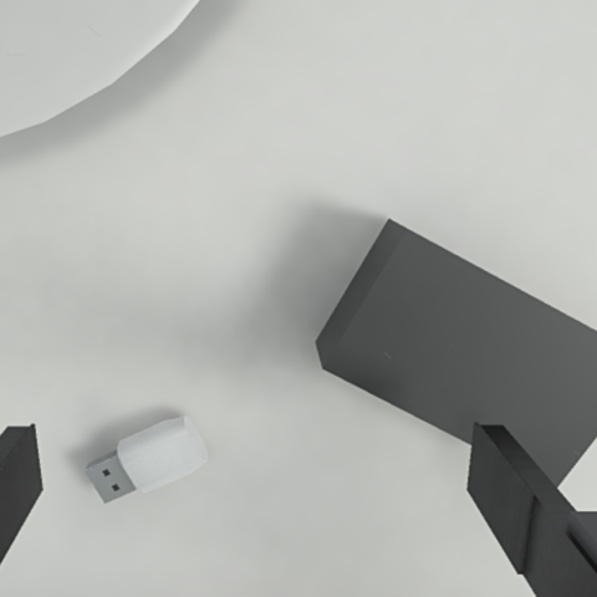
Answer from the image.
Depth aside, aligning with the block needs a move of 5.2 cm to the right and 1.9 cm up.
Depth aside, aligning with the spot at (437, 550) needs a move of 5.6 cm to the right and 5.2 cm down.
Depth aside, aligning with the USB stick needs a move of 2.8 cm to the left and 1.8 cm down.
